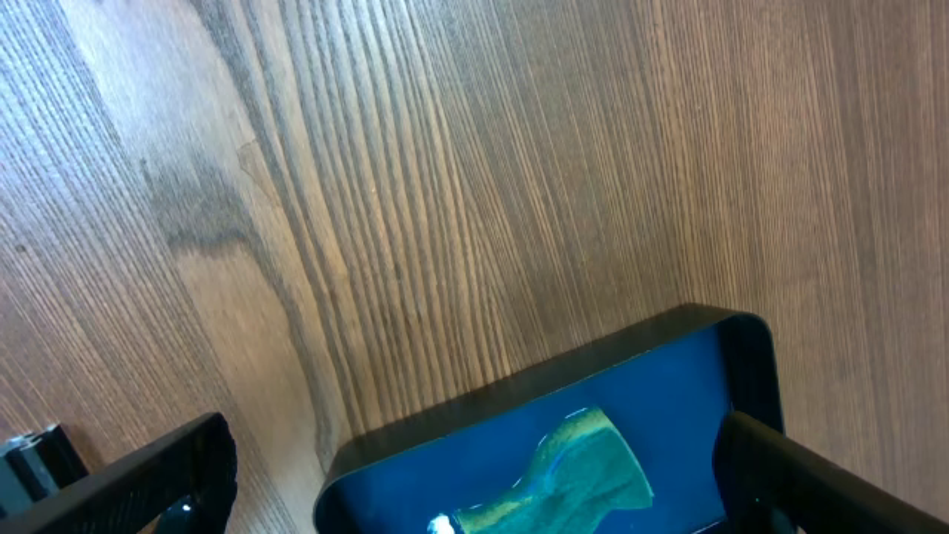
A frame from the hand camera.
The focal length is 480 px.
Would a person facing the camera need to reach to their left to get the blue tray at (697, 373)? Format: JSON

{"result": "yes"}

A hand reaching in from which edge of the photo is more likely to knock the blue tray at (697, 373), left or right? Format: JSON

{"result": "right"}

